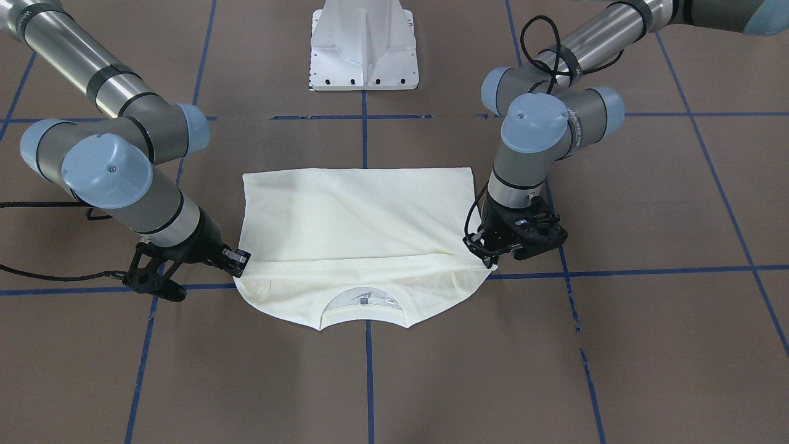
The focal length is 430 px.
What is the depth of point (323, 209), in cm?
88.3
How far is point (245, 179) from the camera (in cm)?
90.3
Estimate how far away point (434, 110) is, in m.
1.016
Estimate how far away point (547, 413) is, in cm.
74.7
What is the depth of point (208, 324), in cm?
78.5
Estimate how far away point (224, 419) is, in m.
0.725
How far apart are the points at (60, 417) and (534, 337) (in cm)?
83.8
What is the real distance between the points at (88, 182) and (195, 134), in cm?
21.6
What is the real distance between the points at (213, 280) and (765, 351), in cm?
106.4
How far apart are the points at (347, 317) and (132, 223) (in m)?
0.412
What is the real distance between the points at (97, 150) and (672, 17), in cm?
89.3
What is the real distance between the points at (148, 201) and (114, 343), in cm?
42.5
